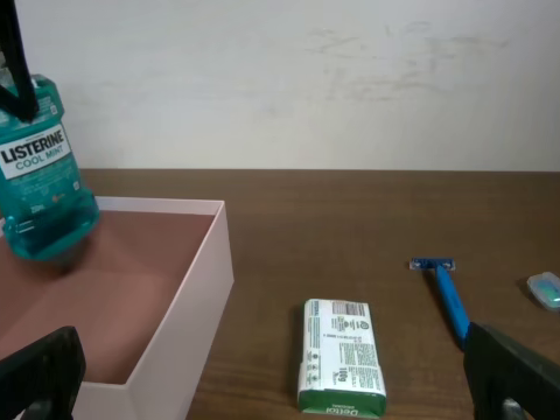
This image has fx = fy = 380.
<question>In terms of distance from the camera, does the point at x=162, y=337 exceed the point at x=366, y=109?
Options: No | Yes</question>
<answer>No</answer>
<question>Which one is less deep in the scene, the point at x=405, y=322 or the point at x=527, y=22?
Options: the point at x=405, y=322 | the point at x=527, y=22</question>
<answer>the point at x=405, y=322</answer>
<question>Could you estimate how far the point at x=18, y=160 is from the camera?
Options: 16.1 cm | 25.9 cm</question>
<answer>25.9 cm</answer>
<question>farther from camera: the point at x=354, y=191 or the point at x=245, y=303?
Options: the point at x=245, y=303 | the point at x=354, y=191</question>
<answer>the point at x=354, y=191</answer>
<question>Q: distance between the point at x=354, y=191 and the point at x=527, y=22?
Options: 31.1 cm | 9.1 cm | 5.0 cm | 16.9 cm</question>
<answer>31.1 cm</answer>
